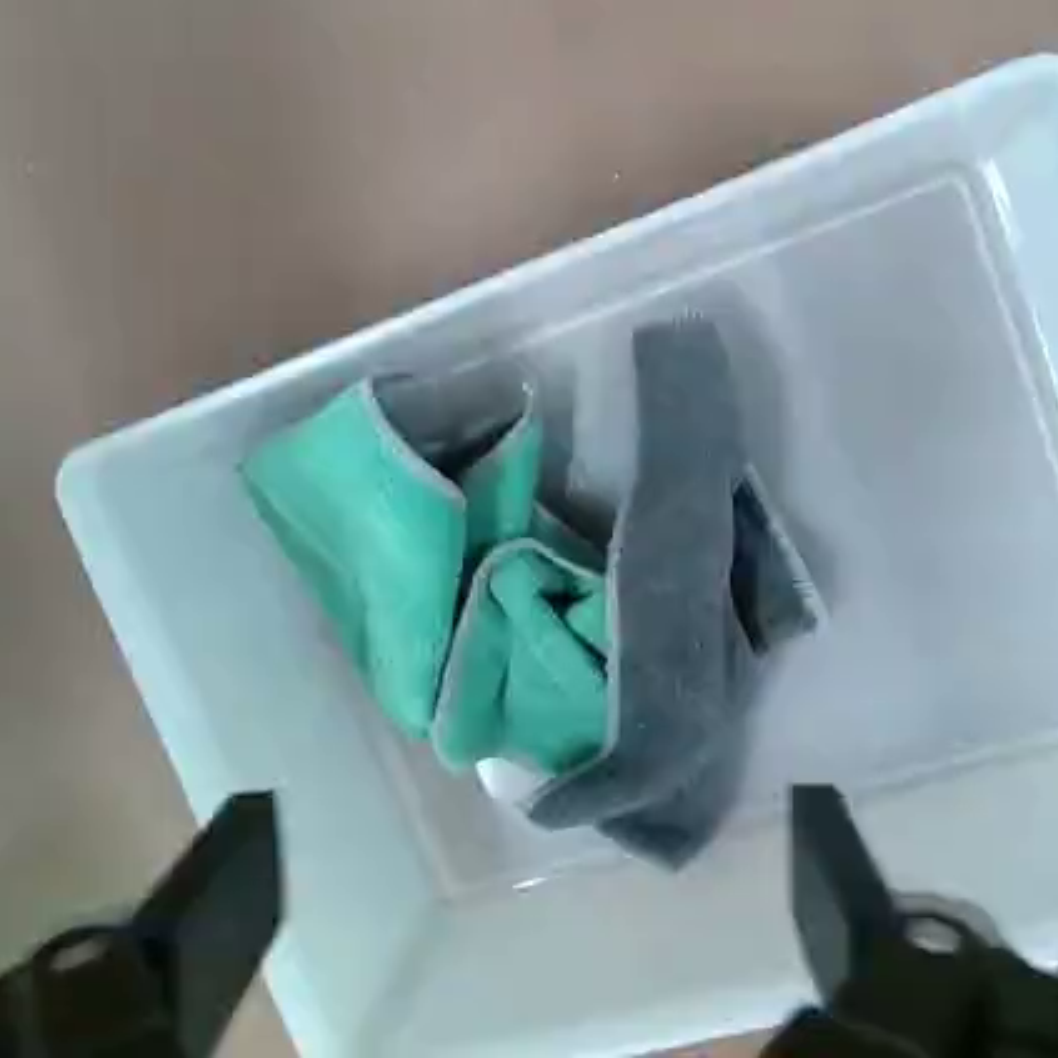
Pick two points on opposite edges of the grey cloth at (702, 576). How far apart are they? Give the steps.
Physical size: about 17.2 cm
Opposite edges: (640, 851), (740, 410)
Size in the image = sqrt((740 - 640)^2 + (851 - 410)^2) = 452 px
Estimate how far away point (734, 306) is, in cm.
35.4
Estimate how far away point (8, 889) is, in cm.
46.9
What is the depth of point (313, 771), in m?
0.342
